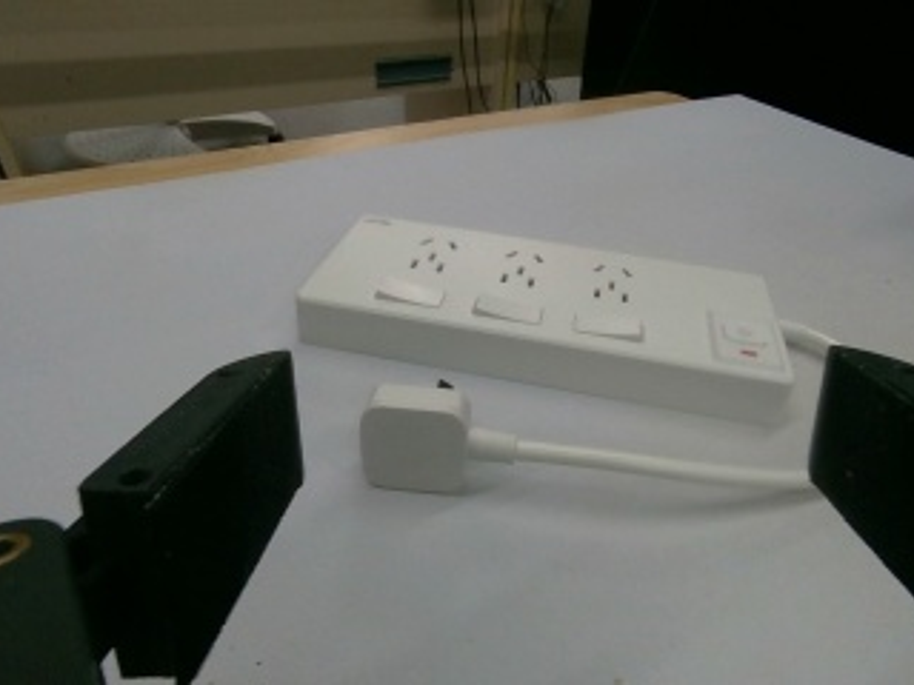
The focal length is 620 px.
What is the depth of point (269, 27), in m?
1.296
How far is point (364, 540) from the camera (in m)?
0.203
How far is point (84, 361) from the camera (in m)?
0.263
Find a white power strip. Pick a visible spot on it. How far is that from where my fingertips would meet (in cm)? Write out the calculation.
Where the fingertips would meet: at (541, 384), depth ≈ 11.4 cm
White power strip: at (649, 332), depth ≈ 26.5 cm
Forward = object depth − fingertip depth = 26.5 − 11.4 = 15.1 cm
Right of the fingertips ≈ 5.9 cm
Down from the fingertips ≈ -1.2 cm
Distance = √(forward² + right² + down²) = √(15.1² + 5.9² + (-1.2)²) = 16.3 cm
